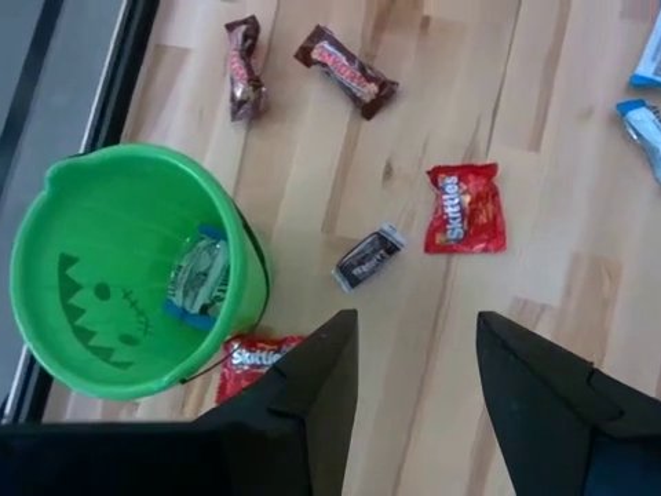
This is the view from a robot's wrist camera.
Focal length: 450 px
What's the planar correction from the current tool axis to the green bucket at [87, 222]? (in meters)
0.231 m to the left; 0.038 m down.
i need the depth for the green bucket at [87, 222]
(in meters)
0.334 m.
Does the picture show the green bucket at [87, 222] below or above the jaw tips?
Above.
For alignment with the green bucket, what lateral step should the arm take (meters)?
0.231 m to the left.
